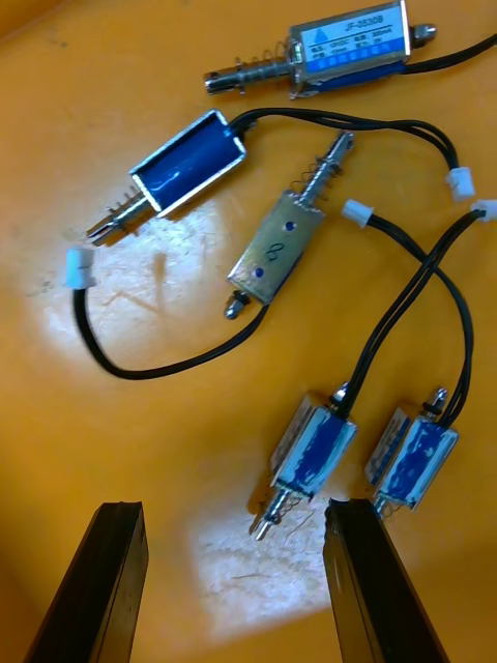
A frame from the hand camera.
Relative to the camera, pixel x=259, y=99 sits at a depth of 11.9 cm.
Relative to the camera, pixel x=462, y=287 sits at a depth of 12.6 cm.
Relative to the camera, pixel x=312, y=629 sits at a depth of 15.2 cm.
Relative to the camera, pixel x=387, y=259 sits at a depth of 12.6 cm.
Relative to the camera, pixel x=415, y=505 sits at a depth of 12.6 cm.
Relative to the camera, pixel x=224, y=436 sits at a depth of 13.9 cm.
